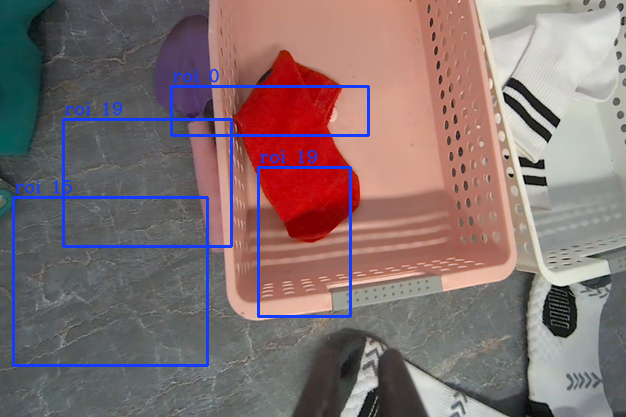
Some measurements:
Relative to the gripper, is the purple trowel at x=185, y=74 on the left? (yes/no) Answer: yes
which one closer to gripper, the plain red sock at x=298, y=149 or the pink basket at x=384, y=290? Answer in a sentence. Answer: Looking at the plain red sock at x=298, y=149 and the pink basket at x=384, y=290, the one closer to the robot's fingers is the pink basket.
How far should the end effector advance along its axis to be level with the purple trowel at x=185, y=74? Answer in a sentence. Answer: Counting only the direction the gripper points, the purple trowel at x=185, y=74 is ahead of the jaw tips by 23.8 cm.
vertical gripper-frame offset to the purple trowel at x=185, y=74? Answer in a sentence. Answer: Viewed through the wrist-mounted camera, the purple trowel at x=185, y=74 is displaced vertically from the gripper's boresight by 2.7 cm up.
